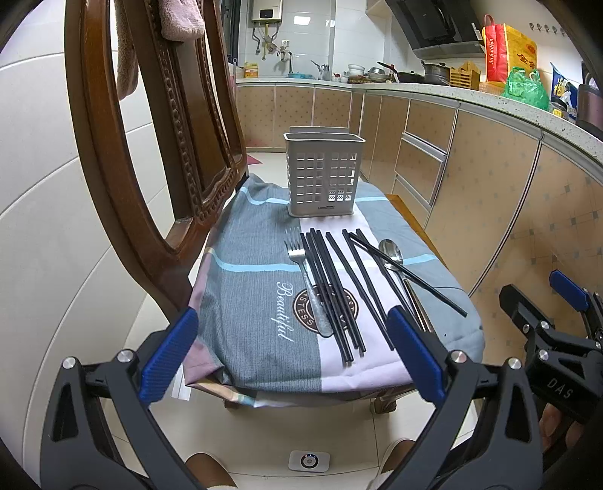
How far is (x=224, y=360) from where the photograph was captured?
0.219m

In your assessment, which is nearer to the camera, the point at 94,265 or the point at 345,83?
the point at 94,265

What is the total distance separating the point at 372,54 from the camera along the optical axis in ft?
5.676

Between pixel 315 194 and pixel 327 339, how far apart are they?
0.278 metres

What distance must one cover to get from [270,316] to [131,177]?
214 millimetres

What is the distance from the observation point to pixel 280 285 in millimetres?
315

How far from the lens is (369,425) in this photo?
1.667 ft

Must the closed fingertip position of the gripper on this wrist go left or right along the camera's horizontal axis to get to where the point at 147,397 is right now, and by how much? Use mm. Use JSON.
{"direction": "left", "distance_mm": 48}

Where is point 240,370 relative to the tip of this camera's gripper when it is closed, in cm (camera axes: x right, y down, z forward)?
(-5.4, 10.1, 8.7)

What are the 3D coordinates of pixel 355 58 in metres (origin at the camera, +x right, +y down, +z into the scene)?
(0.665, -1.938, 1.783)

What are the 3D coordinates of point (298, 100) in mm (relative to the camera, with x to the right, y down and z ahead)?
(69, -1399, 1968)

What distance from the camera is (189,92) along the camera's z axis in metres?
0.242

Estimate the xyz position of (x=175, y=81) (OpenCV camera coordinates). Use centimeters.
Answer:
(-14.3, -19.9, 20.6)

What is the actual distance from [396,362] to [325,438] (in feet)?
1.666

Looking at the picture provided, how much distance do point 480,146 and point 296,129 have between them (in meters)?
0.629

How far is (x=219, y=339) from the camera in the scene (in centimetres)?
23.2

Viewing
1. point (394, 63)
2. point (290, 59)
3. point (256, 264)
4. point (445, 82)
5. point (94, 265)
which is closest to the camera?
point (256, 264)

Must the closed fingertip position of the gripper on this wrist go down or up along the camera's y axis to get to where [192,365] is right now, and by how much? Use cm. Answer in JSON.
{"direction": "down", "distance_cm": 8.8}

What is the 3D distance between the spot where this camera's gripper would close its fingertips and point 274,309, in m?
0.160

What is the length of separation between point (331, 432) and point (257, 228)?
23.98 inches

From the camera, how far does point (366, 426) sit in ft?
1.667

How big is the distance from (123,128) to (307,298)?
0.283 m

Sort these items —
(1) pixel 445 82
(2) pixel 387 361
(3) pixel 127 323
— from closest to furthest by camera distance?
(2) pixel 387 361 → (3) pixel 127 323 → (1) pixel 445 82

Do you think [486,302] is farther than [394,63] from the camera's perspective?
No

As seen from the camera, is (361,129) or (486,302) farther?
(361,129)

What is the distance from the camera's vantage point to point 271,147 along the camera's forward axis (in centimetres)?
228.7

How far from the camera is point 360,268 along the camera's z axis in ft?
1.105
